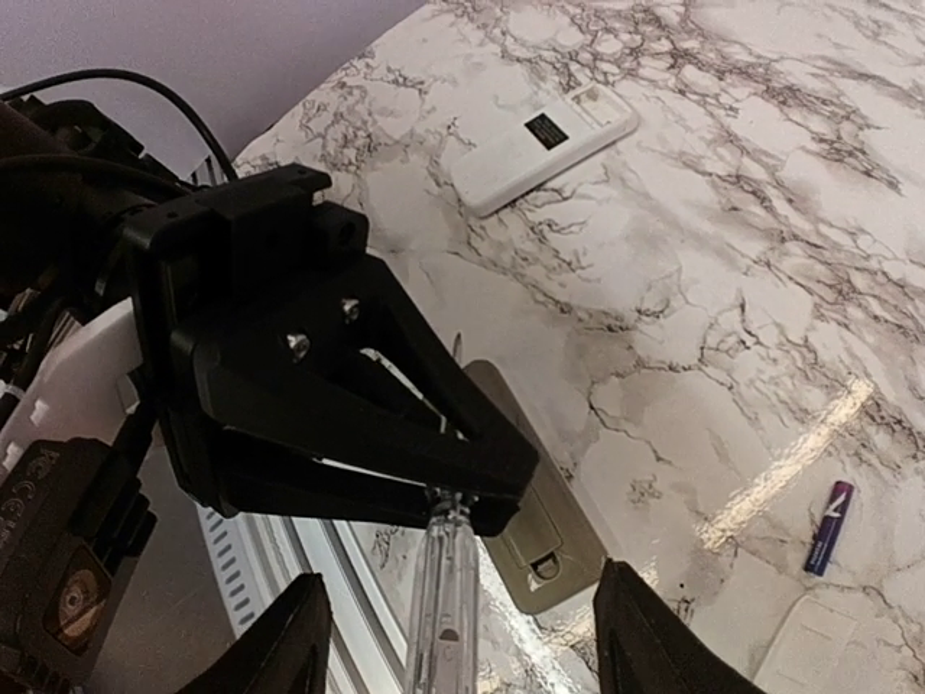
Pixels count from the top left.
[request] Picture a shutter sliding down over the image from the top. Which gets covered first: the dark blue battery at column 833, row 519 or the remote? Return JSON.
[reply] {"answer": "the remote"}
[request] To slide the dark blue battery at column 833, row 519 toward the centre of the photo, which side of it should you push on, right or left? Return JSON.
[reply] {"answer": "right"}
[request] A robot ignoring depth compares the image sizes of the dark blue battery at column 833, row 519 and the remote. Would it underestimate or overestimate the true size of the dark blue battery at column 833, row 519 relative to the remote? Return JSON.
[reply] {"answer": "overestimate"}
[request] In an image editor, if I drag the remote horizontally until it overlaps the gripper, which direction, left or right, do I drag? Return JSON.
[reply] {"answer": "left"}
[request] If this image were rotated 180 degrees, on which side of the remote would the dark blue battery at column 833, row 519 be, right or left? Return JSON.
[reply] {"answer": "left"}
